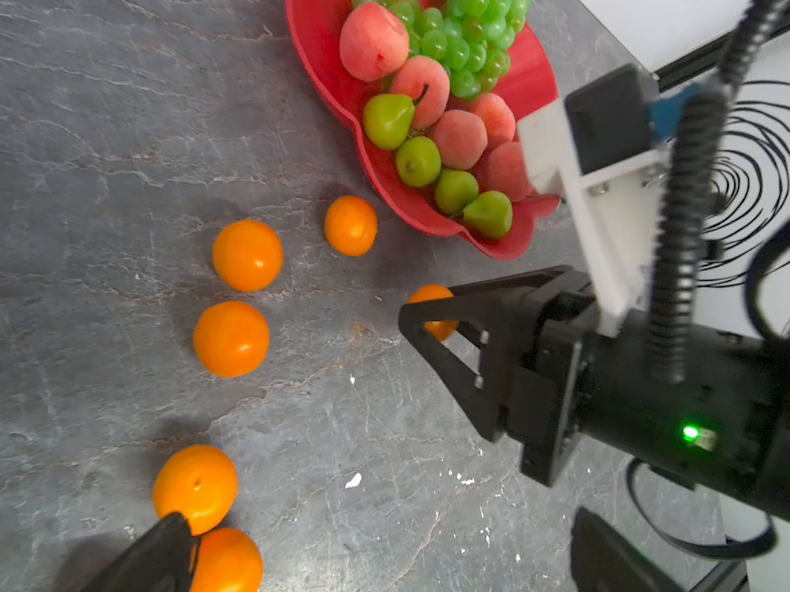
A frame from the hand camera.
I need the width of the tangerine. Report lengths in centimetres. 3.2 cm
